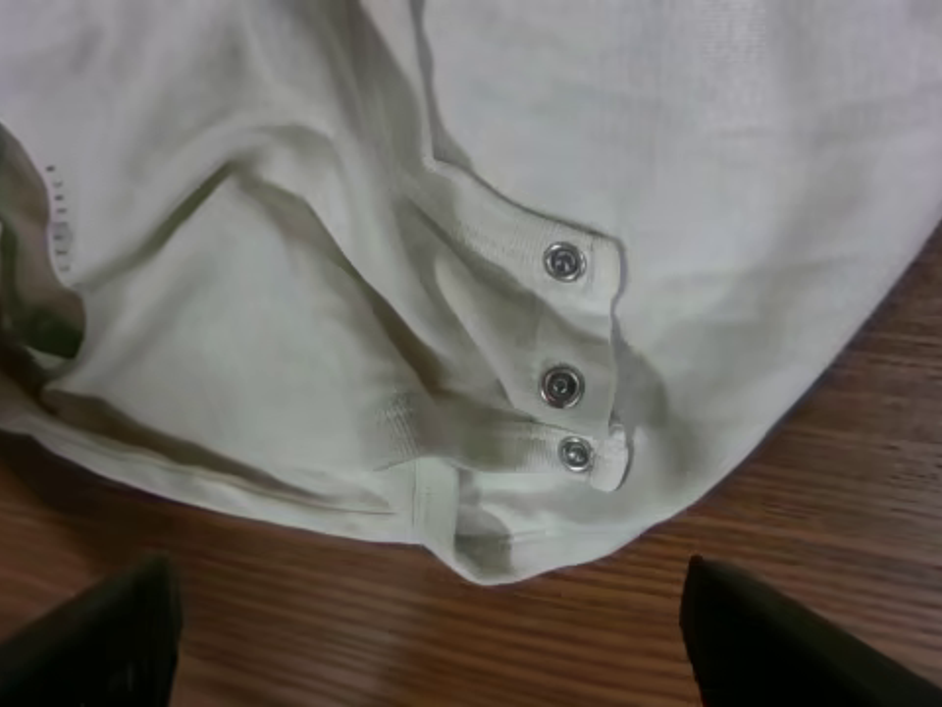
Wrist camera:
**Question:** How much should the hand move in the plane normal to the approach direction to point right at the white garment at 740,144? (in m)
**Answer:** Go 0.057m to the right and 0.057m up.

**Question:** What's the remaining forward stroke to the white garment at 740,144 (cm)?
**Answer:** Estimated 5.6cm.

